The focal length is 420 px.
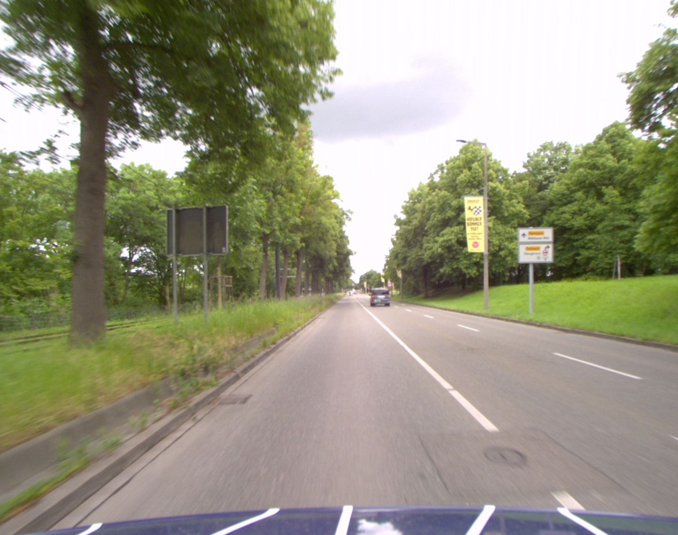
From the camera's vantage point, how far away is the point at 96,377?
5142mm

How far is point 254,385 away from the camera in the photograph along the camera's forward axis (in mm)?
7659

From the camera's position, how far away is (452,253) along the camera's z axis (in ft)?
144

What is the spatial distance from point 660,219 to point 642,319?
3897 mm

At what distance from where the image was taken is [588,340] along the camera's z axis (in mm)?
12074

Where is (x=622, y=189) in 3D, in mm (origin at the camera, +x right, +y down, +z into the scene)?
(31180, -8491, 45914)

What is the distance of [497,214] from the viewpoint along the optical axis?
44.8m

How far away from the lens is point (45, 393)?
13.4 ft

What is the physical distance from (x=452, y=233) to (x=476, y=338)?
105 ft

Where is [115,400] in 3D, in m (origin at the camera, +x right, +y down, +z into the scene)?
(-2.64, 1.59, 4.95)

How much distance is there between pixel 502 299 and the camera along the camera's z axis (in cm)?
3035

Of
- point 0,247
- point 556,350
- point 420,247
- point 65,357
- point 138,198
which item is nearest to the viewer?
point 65,357

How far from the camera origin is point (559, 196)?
49.4m

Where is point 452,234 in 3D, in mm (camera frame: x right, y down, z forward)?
(11839, -3325, 43176)

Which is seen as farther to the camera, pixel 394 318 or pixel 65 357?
pixel 394 318

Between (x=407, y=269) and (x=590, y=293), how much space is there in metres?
41.9

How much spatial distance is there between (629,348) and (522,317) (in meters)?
9.24

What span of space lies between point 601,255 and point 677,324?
3737 centimetres

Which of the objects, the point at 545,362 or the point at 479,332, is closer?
the point at 545,362

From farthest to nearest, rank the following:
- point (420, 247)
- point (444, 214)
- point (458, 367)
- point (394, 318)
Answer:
point (420, 247), point (444, 214), point (394, 318), point (458, 367)

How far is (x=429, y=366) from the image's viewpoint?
8.23 m

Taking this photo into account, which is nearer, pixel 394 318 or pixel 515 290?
pixel 394 318

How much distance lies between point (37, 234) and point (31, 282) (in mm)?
3541
